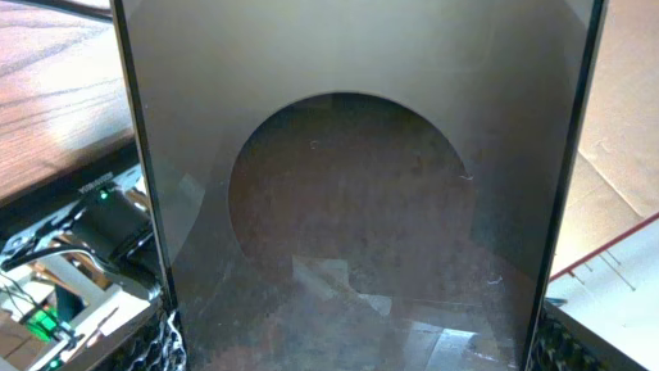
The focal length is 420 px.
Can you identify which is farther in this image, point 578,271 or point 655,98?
point 578,271

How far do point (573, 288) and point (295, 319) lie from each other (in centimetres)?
384.7

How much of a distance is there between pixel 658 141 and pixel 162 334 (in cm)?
94.0

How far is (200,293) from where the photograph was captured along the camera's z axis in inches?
3.80

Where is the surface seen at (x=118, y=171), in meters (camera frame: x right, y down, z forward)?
(-0.240, -0.016, 0.493)

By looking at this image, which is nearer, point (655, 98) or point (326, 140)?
point (326, 140)

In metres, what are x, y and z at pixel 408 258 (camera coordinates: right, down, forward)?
(0.017, 0.015, 0.087)

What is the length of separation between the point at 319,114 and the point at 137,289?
44.3 cm

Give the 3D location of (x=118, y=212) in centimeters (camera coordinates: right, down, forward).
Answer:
(-23.0, 2.9, 47.5)

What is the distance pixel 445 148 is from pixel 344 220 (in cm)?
2.5

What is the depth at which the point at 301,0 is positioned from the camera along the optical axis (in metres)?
0.071

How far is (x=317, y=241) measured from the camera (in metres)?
0.088

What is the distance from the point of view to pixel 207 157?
84 millimetres

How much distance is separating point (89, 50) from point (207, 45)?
28.0 centimetres

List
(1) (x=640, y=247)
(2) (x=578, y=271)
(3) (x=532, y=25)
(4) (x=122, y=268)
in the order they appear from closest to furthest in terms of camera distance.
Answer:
(3) (x=532, y=25) → (4) (x=122, y=268) → (1) (x=640, y=247) → (2) (x=578, y=271)

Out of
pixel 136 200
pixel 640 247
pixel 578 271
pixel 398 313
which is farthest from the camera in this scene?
pixel 578 271

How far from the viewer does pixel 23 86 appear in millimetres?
280

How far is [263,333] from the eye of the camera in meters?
0.099

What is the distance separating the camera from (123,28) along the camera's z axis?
0.077 metres

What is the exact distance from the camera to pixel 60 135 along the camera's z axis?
36.9cm

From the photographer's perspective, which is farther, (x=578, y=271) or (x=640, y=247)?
(x=578, y=271)

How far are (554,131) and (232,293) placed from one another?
75mm

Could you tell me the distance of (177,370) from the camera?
0.320 feet
